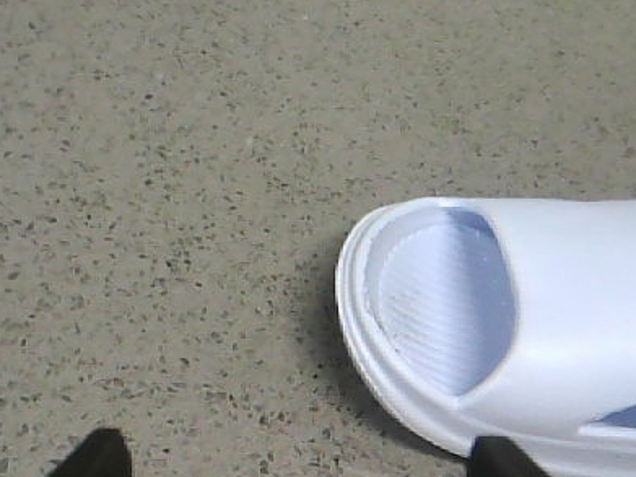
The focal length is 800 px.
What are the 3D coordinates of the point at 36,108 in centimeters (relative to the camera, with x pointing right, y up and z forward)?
(-9.7, 4.5, 27.7)

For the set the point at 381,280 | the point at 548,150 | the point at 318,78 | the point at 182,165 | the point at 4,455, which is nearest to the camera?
the point at 4,455

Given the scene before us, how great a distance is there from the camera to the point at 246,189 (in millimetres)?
286

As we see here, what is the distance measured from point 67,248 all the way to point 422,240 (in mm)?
114

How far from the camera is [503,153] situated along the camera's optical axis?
34.6 centimetres

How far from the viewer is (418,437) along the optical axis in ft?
0.809

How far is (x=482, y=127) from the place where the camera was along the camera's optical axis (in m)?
0.353

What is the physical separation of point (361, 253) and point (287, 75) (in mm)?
117

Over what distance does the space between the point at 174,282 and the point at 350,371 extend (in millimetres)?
62

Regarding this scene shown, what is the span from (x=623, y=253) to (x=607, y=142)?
138mm

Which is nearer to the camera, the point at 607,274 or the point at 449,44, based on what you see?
the point at 607,274

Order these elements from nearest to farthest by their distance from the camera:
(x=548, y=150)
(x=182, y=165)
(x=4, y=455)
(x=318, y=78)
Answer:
(x=4, y=455) → (x=182, y=165) → (x=318, y=78) → (x=548, y=150)

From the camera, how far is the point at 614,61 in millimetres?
422

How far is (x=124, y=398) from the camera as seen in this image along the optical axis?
223 mm

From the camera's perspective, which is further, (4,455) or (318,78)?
(318,78)

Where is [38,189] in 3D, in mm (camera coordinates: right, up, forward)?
(-89, 16, 256)

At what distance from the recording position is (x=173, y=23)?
0.328 meters

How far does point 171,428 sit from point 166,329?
0.032 m

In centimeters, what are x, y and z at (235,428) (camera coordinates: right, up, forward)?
(-2.4, -5.5, 22.8)

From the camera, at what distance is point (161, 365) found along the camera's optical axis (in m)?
0.233

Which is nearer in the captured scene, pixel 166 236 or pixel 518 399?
pixel 518 399

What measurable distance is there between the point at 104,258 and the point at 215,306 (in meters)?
0.037

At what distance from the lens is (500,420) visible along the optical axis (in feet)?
0.742
